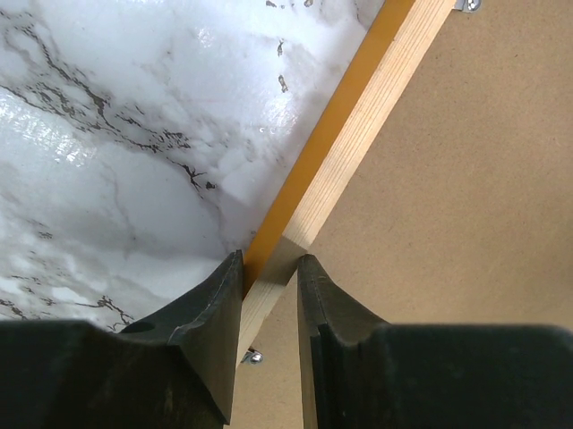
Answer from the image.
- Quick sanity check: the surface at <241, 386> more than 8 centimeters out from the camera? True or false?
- true
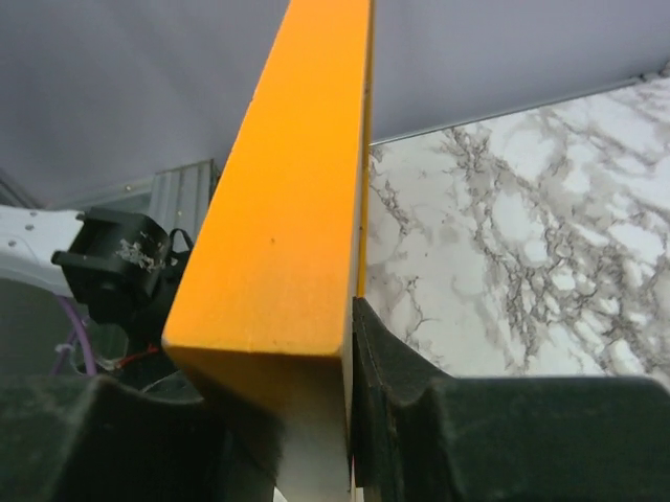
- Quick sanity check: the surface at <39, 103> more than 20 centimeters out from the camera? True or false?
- true
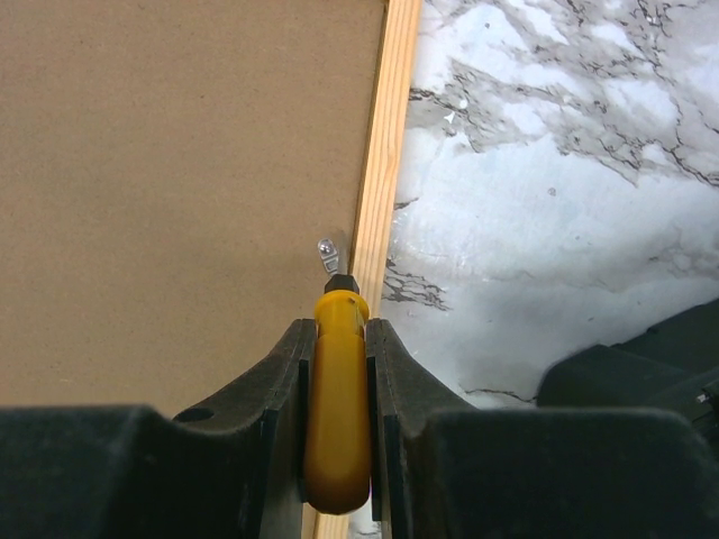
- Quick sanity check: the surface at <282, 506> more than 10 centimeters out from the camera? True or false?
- false
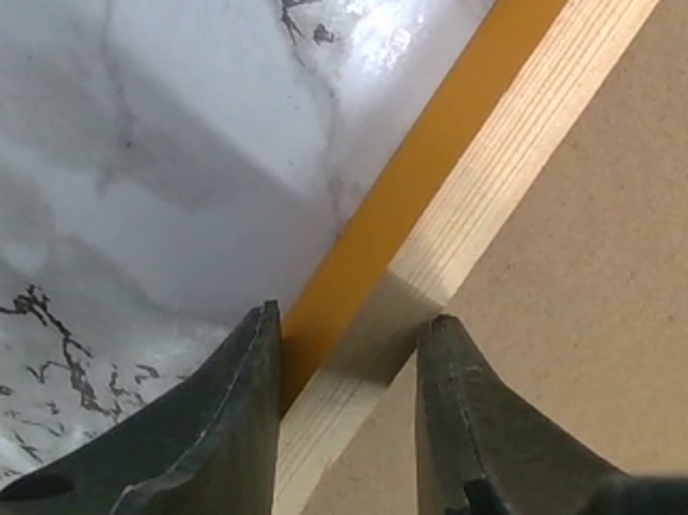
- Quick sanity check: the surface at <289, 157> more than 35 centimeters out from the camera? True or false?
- false
